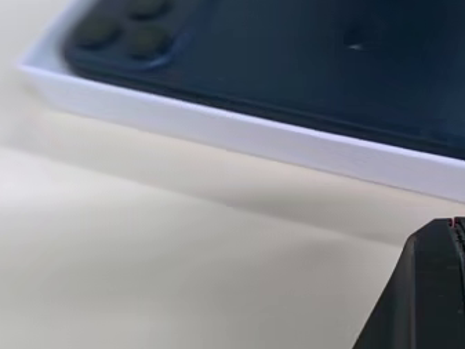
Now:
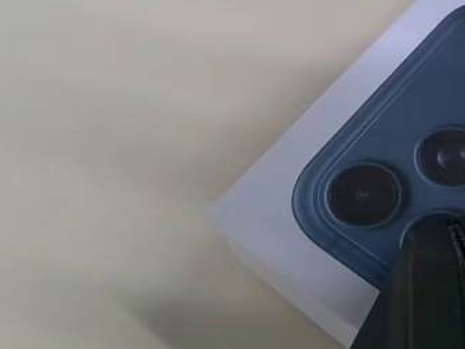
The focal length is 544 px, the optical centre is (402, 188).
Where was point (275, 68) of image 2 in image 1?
out of view
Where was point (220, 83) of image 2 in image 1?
[9, 14]
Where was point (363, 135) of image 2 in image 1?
out of view
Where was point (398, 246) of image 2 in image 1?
[126, 41]
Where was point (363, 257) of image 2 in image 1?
[106, 50]
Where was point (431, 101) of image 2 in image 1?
out of view
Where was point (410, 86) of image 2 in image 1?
out of view
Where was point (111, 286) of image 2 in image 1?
out of view
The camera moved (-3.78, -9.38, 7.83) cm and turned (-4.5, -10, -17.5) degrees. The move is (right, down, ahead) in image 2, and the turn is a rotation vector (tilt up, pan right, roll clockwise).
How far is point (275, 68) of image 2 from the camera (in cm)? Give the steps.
Match in image 1: out of view, so can't triangulate
Estimated depth ≈ 14.4 cm
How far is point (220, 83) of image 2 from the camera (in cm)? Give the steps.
Match in image 1: (9, 14)
Lens distortion: too large to triangulate
Estimated depth ≈ 14.2 cm
